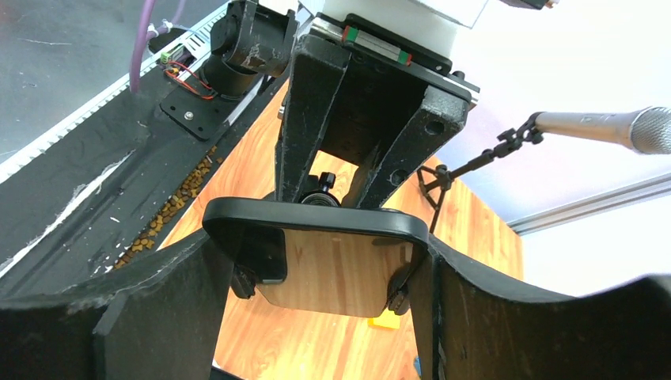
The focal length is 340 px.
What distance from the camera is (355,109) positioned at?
16.2 cm

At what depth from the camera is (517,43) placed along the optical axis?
0.595m

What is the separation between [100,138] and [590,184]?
0.919 m

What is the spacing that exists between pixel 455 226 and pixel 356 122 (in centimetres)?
60.4

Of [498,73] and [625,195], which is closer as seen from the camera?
[498,73]

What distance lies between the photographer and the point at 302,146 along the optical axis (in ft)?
0.523

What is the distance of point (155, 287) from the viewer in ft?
0.273

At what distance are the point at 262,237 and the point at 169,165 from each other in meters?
0.336

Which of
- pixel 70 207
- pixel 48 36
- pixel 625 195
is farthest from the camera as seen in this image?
pixel 625 195

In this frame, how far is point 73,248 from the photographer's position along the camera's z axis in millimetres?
312

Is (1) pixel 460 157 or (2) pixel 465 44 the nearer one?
(2) pixel 465 44

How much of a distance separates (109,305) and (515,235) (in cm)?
94.8

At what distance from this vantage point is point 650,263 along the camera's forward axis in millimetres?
638

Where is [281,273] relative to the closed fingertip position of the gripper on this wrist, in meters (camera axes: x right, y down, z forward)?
(-0.013, 0.014, -0.024)

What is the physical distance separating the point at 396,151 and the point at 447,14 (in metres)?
0.069

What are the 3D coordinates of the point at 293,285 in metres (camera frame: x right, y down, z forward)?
(-0.015, 0.038, 0.133)

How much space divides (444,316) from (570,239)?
2.883 ft

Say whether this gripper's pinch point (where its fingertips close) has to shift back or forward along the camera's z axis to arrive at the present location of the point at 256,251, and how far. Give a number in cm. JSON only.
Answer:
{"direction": "back", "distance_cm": 3.5}

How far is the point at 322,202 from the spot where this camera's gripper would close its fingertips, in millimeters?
31

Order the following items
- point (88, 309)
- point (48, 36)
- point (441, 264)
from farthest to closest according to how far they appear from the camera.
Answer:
point (48, 36)
point (441, 264)
point (88, 309)

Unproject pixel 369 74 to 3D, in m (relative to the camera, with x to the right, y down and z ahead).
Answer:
(0.015, -0.047, 0.142)

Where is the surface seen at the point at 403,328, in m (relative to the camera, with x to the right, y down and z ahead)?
(0.108, 0.214, 0.517)

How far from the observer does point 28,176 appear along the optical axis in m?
0.309

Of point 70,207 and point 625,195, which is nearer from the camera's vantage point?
point 70,207

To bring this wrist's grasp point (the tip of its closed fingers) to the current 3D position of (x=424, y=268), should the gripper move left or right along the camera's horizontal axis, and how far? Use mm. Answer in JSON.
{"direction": "right", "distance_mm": 35}

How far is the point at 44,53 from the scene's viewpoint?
1.168 feet

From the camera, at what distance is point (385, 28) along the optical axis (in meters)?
0.137
